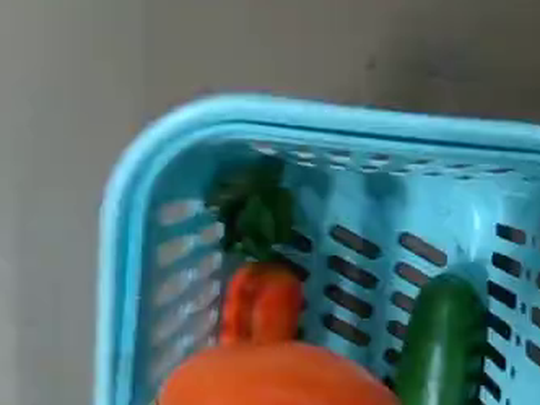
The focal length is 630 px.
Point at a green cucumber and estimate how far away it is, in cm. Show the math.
Position in the image: (444, 340)
Edges: (398, 360), (479, 380)
Apparent size = √((479 - 398)² + (380 - 360)²) = 83 px
Actual size ≈ 4.6 cm
Depth = focal length · actual size / apparent size = 630 · 4.6 / 83 = 34.9 cm
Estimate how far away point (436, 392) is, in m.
0.349
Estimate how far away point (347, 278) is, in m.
0.382
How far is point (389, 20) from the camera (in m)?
0.357
